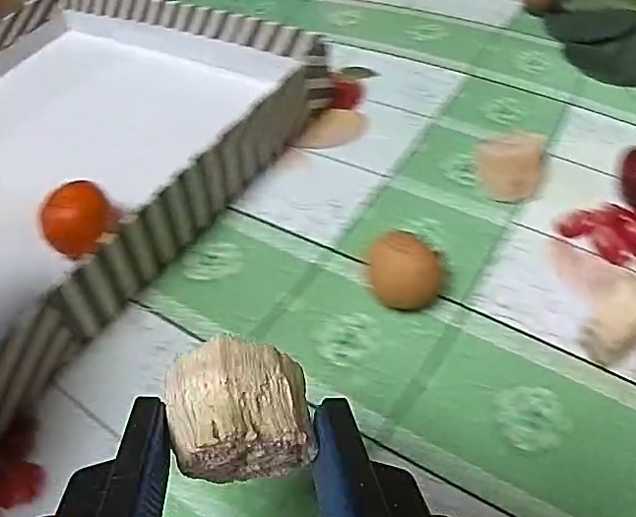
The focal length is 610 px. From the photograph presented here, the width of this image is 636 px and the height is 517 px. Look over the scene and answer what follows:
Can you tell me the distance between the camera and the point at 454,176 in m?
0.256

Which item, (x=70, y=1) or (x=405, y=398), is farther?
(x=70, y=1)

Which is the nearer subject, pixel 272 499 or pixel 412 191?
pixel 272 499

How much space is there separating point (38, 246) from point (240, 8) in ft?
0.789

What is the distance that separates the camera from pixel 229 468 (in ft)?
0.354

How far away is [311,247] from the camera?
0.238 metres

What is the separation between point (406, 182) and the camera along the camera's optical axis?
25.7cm

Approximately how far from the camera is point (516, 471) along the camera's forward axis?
16.7cm

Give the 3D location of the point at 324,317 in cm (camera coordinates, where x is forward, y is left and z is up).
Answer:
(21.5, -0.2, -2.1)

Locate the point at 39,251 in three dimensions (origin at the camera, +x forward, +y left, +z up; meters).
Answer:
(0.248, 0.122, 0.003)

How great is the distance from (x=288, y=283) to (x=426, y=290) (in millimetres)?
54

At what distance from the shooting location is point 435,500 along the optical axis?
164 millimetres

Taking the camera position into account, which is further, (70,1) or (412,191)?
(70,1)

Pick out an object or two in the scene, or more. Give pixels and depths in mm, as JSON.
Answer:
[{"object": "green checked tablecloth", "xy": [473, 354], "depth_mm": 197}]

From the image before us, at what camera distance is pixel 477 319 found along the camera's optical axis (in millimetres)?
206

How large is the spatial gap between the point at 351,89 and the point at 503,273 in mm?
142

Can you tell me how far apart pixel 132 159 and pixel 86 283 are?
0.102 meters

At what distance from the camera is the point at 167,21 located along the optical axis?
329mm
